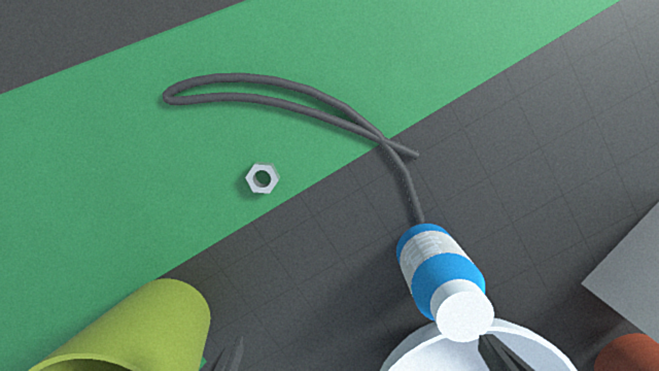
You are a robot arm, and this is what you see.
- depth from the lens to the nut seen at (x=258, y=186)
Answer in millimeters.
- It's 270 mm away.
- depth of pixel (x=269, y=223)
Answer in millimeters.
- It's 284 mm away.
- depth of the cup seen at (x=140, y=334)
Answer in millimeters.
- It's 218 mm away.
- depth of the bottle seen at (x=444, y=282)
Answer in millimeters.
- It's 218 mm away.
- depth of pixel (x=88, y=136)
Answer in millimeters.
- It's 267 mm away.
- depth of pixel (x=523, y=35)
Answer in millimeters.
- It's 255 mm away.
